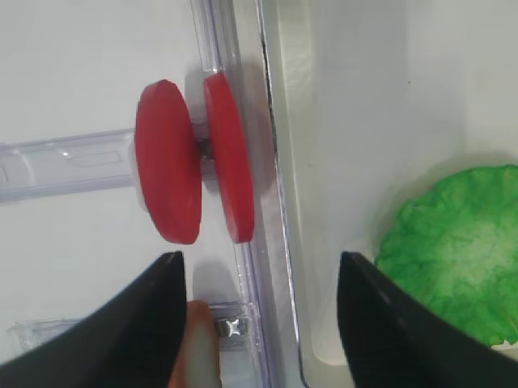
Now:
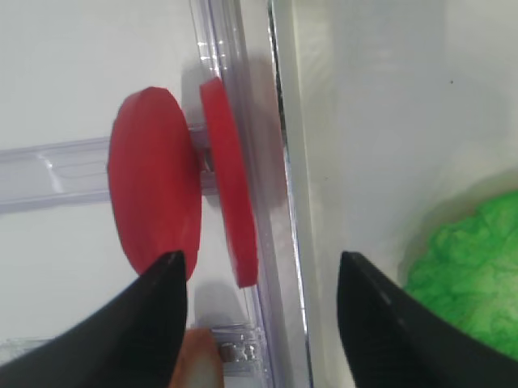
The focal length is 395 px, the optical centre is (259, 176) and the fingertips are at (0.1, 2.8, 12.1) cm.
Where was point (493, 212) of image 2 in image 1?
[448, 188]
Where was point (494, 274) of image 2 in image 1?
[453, 243]
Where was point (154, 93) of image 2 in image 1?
[166, 86]
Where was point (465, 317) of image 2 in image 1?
[431, 283]
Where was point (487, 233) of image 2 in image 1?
[444, 207]
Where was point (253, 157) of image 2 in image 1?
[246, 147]
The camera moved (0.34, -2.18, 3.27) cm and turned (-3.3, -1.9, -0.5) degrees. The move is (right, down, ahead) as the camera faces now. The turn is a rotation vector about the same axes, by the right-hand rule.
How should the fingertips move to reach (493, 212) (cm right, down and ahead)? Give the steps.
In image 1: (448, 188)
Lens distortion: small
Without the rotation = (448, 188) rotated by (3.3, 1.9, 0.5) degrees = (464, 167)
Parallax in y = 167 - 212 = -45 px
Pixels from centre = 167 - 176 = -9 px
Depth = (focal length * move down - pixels from centre * move ahead) / parallax = (395 * (-2.18) - (-9) * 3.27) / (-45) = (-861.1 - (-29.43)) / (-45) = -831.67 / (-45) = 18.5 cm
Right of the camera: about 10.8 cm
Down from the camera: about 1.7 cm
Offset = (right, down, depth) - fingertips = (10.8, 1.7, 18.5) - (0.1, 2.8, 12.1) = (10.7, -1.1, 6.4) cm
Between the fingers? no
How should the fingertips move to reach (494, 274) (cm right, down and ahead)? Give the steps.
In image 1: (453, 243)
Lens distortion: small
Without the rotation = (453, 243) rotated by (3.3, 1.9, 0.5) degrees = (467, 222)
Parallax in y = 222 - 274 = -52 px
Pixels from centre = 222 - 176 = 46 px
Depth = (focal length * move down - pixels from centre * move ahead) / parallax = (395 * (-2.18) - 46 * 3.27) / (-52) = (-861.1 - 150.42) / (-52) = -1011.52 / (-52) = 19.5 cm
Right of the camera = (x - centre x) * depth / focal length = (494 - 259) * 19.5 / 395 = 11.6 cm
Down from the camera = (y - centre y) * depth / focal length = (274 - 176) * 19.5 / 395 = 4.8 cm
Offset = (right, down, depth) - fingertips = (11.6, 4.8, 19.5) - (0.1, 2.8, 12.1) = (11.5, 2.0, 7.4) cm
Between the fingers? no
